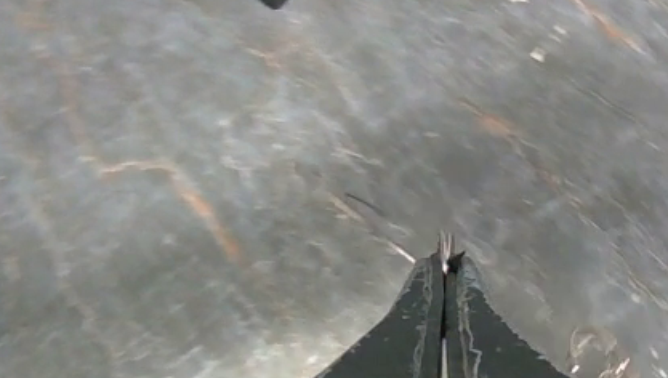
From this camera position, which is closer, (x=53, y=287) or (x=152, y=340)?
(x=152, y=340)

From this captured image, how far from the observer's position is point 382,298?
370 mm

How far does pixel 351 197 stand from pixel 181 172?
0.10 m

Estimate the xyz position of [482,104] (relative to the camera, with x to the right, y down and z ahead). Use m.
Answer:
(0.089, -0.050, 0.404)

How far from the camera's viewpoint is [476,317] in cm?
10.4

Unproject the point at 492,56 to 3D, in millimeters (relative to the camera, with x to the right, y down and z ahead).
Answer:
(98, -81, 416)

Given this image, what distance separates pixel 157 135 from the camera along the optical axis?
441mm

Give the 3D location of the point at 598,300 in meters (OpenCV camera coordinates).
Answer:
(0.138, 0.058, 0.345)

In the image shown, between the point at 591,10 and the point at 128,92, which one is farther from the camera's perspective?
the point at 128,92

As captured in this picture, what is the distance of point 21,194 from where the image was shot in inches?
17.44

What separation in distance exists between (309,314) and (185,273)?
0.08m

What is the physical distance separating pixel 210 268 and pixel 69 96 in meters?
0.15

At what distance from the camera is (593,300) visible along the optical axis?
345 millimetres

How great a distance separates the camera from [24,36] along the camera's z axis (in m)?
0.49

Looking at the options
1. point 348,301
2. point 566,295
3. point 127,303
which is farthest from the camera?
point 127,303

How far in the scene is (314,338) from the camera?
37.0 cm

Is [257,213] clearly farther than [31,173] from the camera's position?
No

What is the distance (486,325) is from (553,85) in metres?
0.33

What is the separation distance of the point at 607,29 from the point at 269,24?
0.21 metres

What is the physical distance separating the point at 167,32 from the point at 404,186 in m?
0.19

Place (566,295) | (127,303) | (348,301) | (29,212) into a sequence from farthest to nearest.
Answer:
(29,212) > (127,303) > (348,301) > (566,295)

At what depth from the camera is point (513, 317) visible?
35.1 centimetres

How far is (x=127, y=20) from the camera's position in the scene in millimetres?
482
